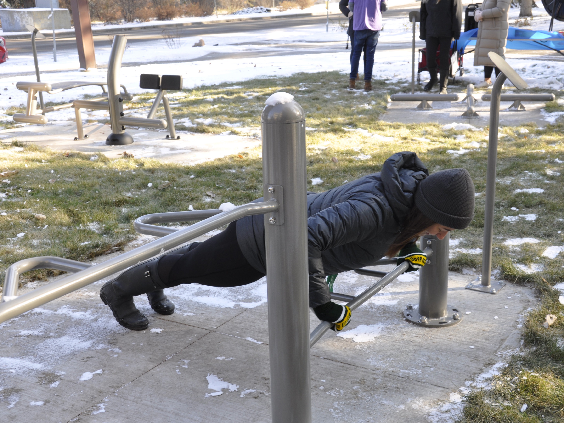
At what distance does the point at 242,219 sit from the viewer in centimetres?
222

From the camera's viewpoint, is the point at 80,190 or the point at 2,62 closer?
the point at 80,190

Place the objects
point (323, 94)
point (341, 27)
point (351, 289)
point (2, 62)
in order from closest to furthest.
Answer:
point (351, 289), point (323, 94), point (2, 62), point (341, 27)

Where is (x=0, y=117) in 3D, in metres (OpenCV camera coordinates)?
(-4.09, -1.37, 8.26)

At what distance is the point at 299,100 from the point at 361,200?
6.81 m

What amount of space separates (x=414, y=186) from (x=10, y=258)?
261cm

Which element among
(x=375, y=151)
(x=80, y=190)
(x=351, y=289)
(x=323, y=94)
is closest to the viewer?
(x=351, y=289)

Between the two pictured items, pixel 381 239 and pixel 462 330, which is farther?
pixel 462 330

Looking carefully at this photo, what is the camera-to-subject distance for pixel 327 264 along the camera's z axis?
230 centimetres

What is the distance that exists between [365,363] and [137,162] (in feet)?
13.2

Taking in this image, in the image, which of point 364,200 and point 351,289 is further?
point 351,289

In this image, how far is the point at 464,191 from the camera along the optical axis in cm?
210

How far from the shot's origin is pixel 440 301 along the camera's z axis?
2787 millimetres

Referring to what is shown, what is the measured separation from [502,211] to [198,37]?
19367mm

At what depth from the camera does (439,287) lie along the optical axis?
110 inches

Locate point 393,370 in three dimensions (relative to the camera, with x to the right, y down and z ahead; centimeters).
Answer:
(49, 69, 241)

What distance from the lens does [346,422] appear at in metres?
2.09

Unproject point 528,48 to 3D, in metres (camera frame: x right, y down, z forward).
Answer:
(4.14, -2.73, 9.26)

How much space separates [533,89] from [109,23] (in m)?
27.8

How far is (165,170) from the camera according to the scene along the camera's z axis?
5.52m

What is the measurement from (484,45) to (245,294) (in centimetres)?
657

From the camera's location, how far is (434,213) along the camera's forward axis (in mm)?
2086

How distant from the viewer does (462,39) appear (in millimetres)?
9403
